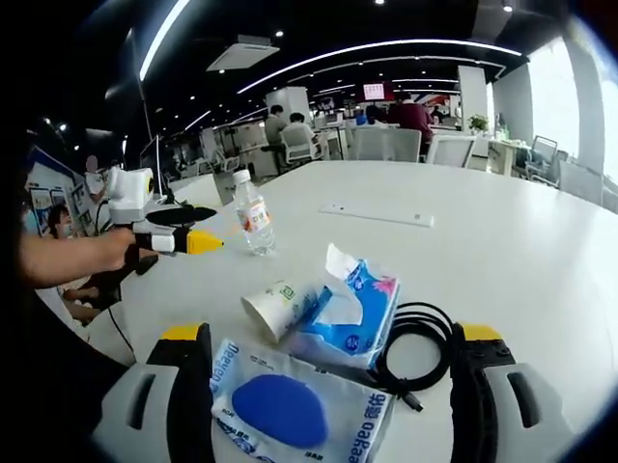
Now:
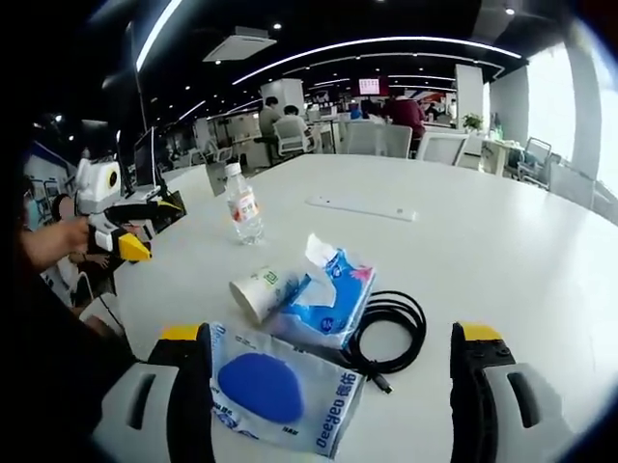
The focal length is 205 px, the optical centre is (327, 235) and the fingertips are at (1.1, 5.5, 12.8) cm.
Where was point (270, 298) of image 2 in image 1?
[287, 315]
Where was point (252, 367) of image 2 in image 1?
[270, 389]
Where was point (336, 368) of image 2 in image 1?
[363, 389]
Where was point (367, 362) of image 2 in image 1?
[396, 380]
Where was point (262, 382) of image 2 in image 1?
[281, 405]
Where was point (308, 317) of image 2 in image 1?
[331, 336]
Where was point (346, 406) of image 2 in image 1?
[375, 429]
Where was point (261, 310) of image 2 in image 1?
[278, 328]
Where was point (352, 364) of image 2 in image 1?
[380, 382]
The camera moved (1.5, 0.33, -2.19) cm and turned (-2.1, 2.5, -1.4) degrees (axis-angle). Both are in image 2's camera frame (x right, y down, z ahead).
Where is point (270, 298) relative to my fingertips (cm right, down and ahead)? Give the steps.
Match in image 1: (287, 315)
Lens distortion: small
Without the rotation = (287, 315) rotated by (2.1, -2.5, 1.4) degrees = (276, 306)
Disparity in y = 306 − 298 = 8 px, too small to triangulate
Depth ≈ 25.2 cm
Right of the camera ≈ -7.4 cm
Down from the camera ≈ 8.3 cm
From the fingertips = (right, down, depth) − fingertips = (-7.4, 8.3, 25.2) − (1.1, 5.5, 12.8) = (-8.5, 2.8, 12.4) cm
Would closing now pinch that exact spot? no
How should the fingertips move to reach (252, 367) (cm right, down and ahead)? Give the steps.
Match in image 1: (270, 389)
Lens distortion: too large to triangulate
Depth ≈ 19.6 cm
Right of the camera ≈ -9.0 cm
Down from the camera ≈ 16.0 cm
From the fingertips = (right, down, depth) − fingertips = (-9.0, 16.0, 19.6) − (1.1, 5.5, 12.8) = (-10.1, 10.5, 6.8) cm
Would closing now pinch that exact spot? no
